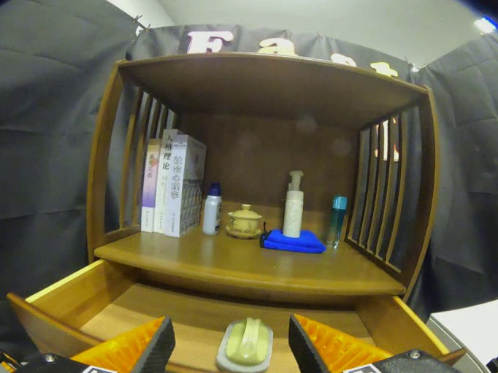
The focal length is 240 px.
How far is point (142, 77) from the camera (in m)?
0.37
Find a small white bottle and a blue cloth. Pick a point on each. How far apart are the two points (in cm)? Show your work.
Small white bottle: pixel (212, 204), depth ≈ 55.3 cm
Blue cloth: pixel (306, 244), depth ≈ 49.6 cm
Gap in the image plane ≈ 23.0 cm
Depth gap = 55.3 - 49.6 = 5.7 cm
Total distance = sqrt(gap in the image plane^2 + depth gap^2) = sqrt(23.0^2 + 5.7^2) = 23.7 cm
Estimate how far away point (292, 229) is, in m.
0.57
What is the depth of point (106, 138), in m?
0.34
